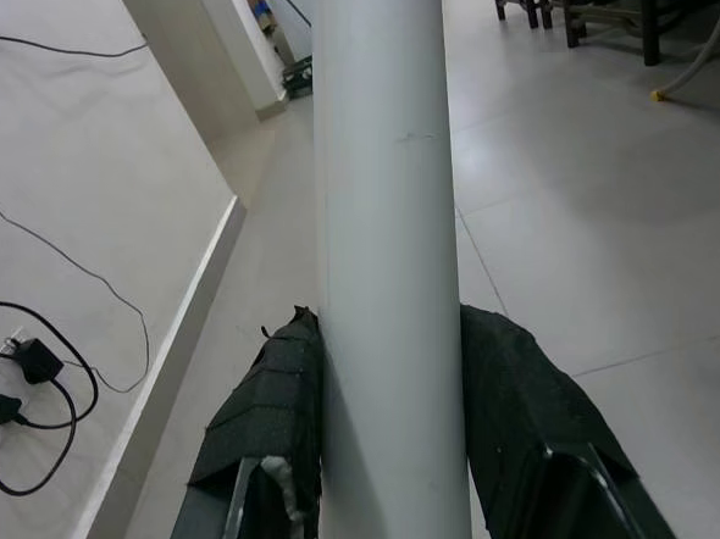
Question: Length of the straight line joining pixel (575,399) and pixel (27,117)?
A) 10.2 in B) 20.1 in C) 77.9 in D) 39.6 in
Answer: D) 39.6 in

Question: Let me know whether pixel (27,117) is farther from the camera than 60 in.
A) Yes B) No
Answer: B) No

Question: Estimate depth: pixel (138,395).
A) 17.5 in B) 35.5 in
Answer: B) 35.5 in

